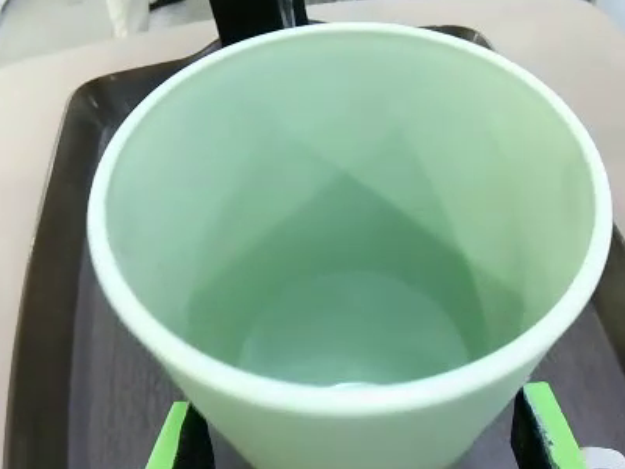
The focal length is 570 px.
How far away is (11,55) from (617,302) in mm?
2687

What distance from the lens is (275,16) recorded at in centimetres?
22.5

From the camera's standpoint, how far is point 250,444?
0.08 metres

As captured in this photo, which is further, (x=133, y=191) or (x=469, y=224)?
(x=469, y=224)

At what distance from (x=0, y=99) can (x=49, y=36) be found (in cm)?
232.6

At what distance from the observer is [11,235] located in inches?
12.14

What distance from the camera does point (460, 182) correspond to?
12.3 centimetres

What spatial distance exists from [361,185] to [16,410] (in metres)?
0.18

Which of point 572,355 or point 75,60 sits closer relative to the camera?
point 572,355

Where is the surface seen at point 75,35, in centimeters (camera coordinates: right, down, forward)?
(-108.3, -89.7, 232.0)

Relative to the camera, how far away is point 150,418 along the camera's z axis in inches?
9.09

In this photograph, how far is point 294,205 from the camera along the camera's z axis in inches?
5.37

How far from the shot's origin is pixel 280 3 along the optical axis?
0.22 meters

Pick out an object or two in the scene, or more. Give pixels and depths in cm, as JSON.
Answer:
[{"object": "cup", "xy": [352, 291], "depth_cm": 15.7}]

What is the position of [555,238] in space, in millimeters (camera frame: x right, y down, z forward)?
(45, 1, 98)

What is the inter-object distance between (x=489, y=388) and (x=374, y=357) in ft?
0.35

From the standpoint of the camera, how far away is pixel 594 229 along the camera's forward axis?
0.08 metres

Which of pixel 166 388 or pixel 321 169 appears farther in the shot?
pixel 166 388
